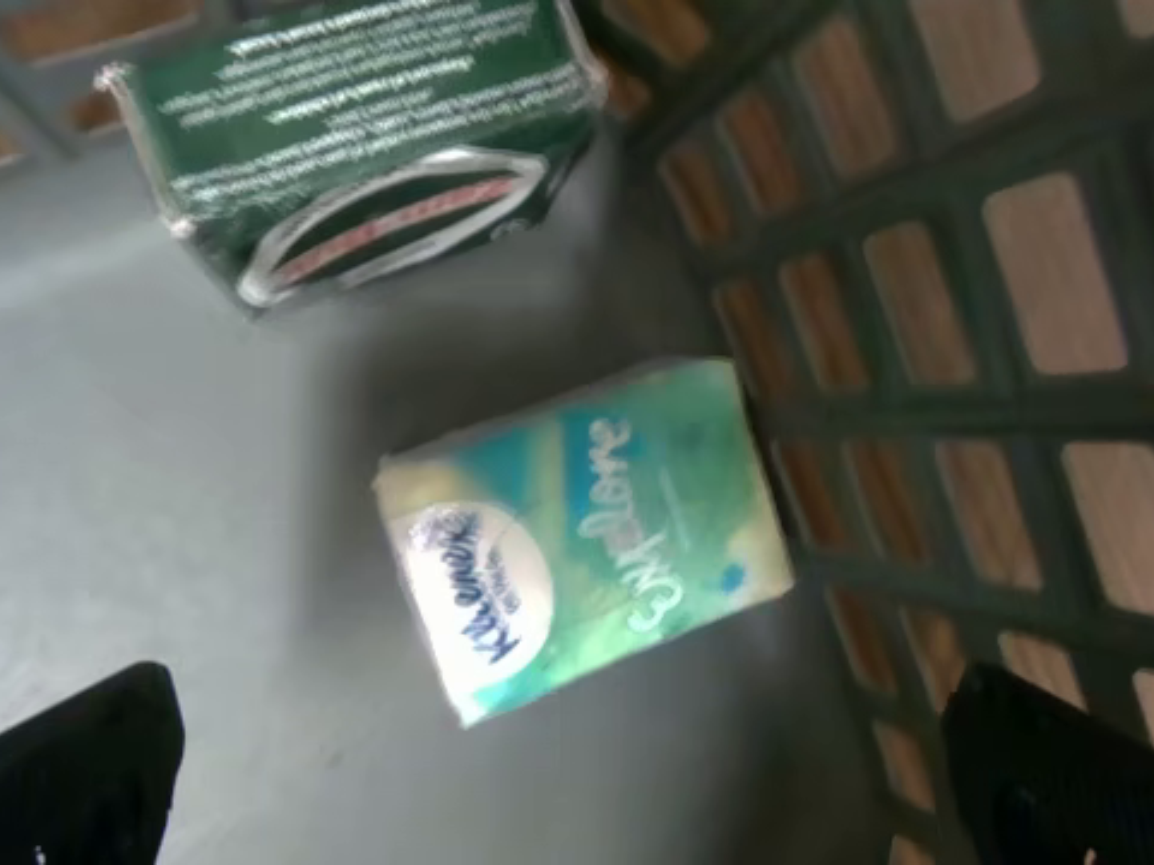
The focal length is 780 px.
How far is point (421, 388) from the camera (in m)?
0.17
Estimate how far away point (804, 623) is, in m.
0.19
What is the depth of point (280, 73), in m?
0.10
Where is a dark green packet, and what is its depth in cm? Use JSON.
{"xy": [361, 135], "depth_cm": 10.5}
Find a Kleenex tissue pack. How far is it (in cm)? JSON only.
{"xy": [585, 525], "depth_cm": 14.8}
